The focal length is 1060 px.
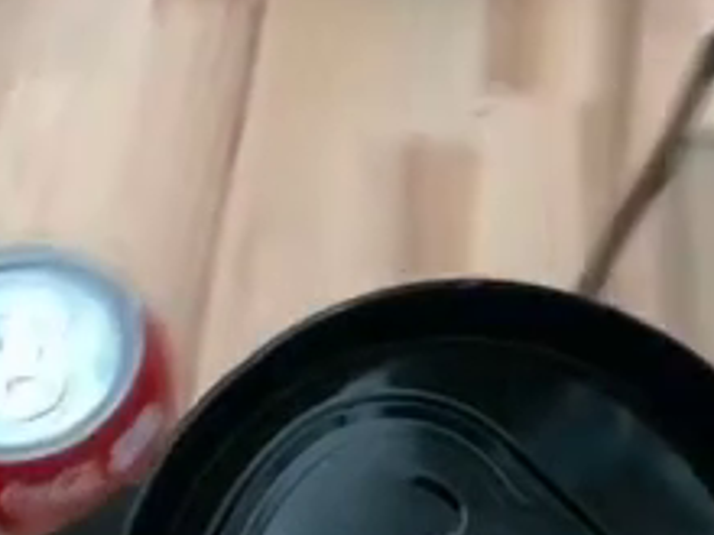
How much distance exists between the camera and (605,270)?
0.401m

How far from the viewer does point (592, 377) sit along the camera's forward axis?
8.6 cm

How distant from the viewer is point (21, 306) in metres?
0.242

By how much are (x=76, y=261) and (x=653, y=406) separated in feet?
0.620

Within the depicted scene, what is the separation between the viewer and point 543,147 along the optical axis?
429mm

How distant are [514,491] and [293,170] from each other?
0.338 meters

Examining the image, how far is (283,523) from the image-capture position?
8.1 cm

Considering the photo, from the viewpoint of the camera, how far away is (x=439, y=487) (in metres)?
0.082

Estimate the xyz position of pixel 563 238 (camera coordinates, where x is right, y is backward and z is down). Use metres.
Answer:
(0.079, -0.408, -0.011)

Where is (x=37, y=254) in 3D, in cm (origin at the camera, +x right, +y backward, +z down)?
(-7.5, -25.0, -0.3)

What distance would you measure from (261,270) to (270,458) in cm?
30.9

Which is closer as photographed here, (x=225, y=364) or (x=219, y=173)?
(x=225, y=364)

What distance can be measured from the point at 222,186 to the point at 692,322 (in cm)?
22.3

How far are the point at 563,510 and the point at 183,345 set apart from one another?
0.303m

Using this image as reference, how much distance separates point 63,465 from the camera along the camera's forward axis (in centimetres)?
23.1

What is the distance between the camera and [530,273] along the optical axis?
0.399 m

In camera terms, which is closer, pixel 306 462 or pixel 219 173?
pixel 306 462

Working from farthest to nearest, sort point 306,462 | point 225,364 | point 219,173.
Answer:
point 219,173
point 225,364
point 306,462

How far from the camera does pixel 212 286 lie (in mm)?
387

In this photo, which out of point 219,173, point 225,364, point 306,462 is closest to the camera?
point 306,462

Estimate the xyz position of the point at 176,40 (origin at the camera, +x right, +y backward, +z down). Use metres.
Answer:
(-0.074, -0.441, -0.092)

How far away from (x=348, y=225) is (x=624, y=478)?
323mm

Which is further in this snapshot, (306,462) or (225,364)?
(225,364)
